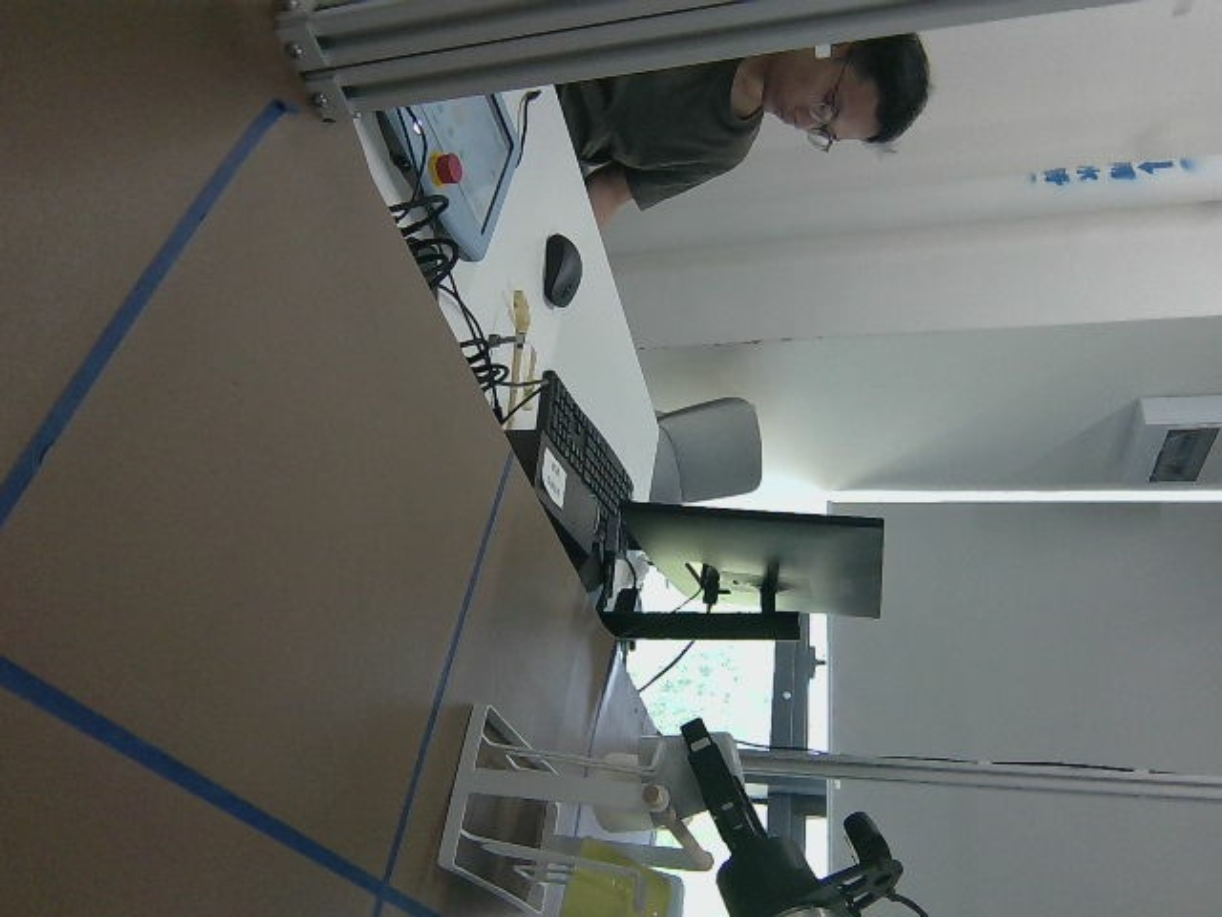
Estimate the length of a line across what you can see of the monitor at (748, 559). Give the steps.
Actual size: about 31.2 cm
Edge pixels: (645, 552), (881, 568)
Size in the image = sqrt((881 - 645)^2 + (568 - 552)^2) = 237 px
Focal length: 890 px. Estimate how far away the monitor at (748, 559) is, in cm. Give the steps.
Distance from the camera = focal length * actual size / size in the image = 890 * 31.2 / 237 = 117.2 cm
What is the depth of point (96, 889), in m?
0.39
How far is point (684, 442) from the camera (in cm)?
246.4
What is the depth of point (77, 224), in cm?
39.2
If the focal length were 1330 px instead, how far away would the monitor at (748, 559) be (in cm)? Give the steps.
Distance from the camera = focal length * actual size / size in the image = 1330 * 31.2 / 237 = 175.1 cm
